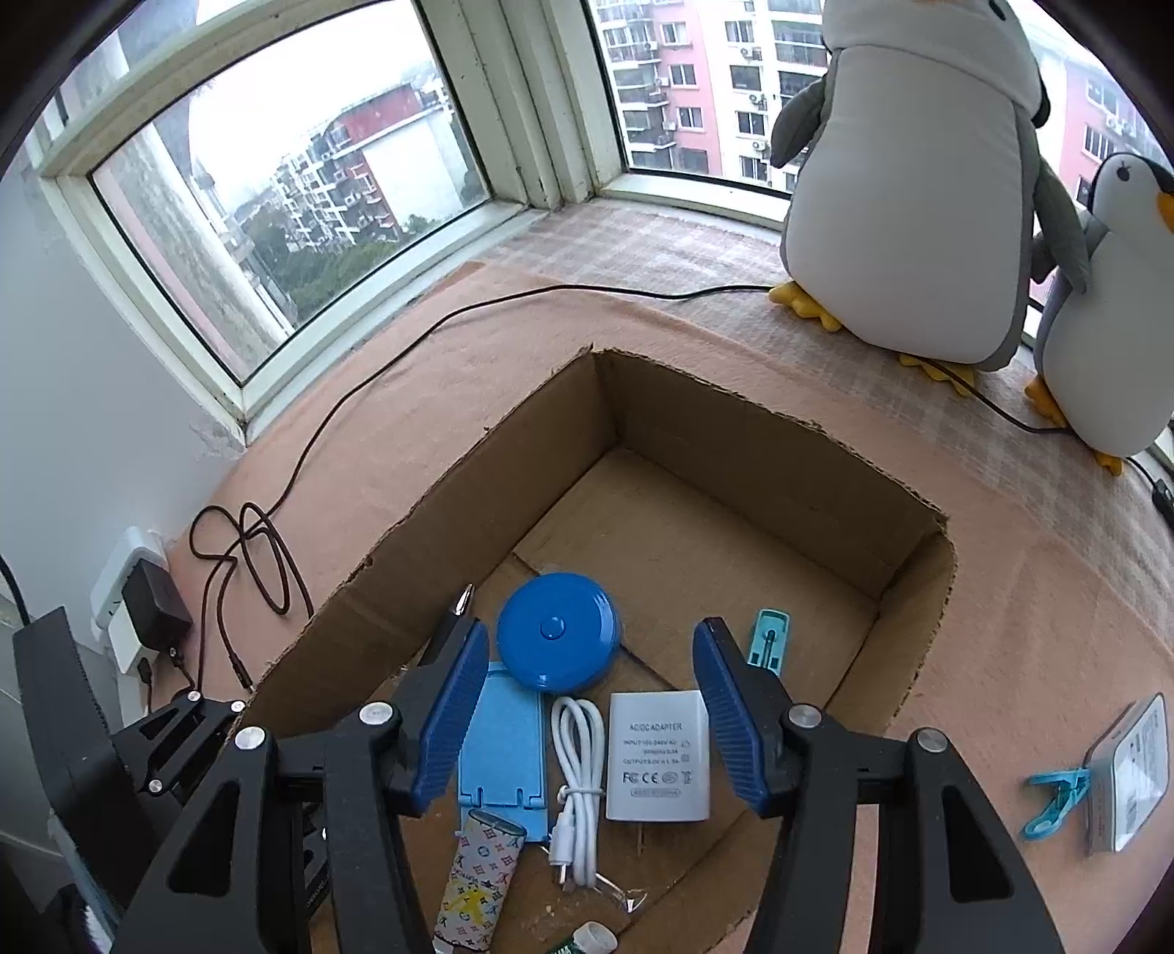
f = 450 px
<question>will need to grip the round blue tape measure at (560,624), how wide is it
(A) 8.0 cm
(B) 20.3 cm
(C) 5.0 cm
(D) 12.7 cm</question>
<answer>C</answer>
